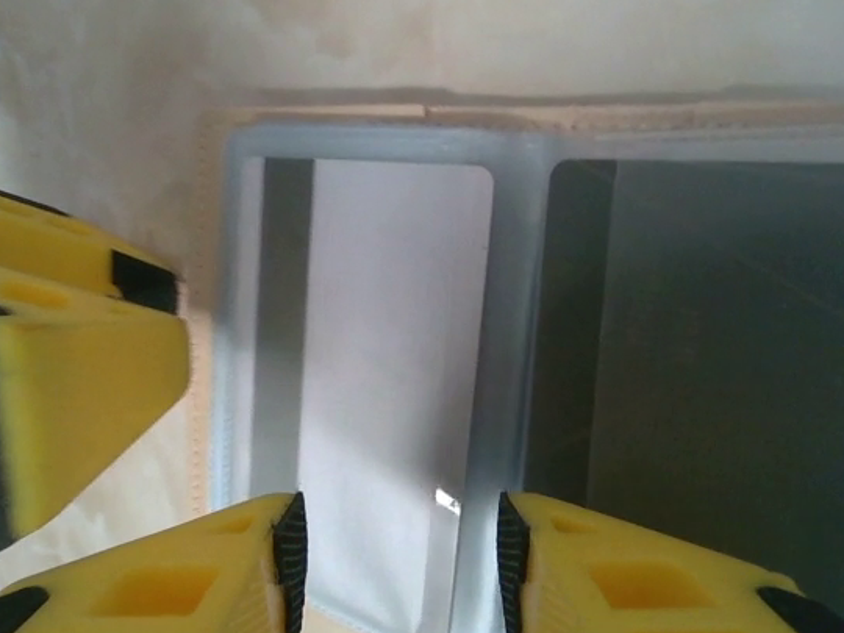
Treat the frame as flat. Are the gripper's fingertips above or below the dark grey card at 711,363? The gripper's fingertips appear below the dark grey card at 711,363 in the frame.
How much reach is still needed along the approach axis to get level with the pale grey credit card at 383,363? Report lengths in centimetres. Around 3.3cm to go.
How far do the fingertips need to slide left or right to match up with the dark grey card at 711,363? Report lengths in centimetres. It's 4.5cm to the right.
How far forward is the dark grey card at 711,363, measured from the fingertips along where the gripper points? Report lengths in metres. I'd say 0.006m.
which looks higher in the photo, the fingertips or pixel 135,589 In the photo, the fingertips appear higher than pixel 135,589.
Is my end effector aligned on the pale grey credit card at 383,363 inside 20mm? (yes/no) yes
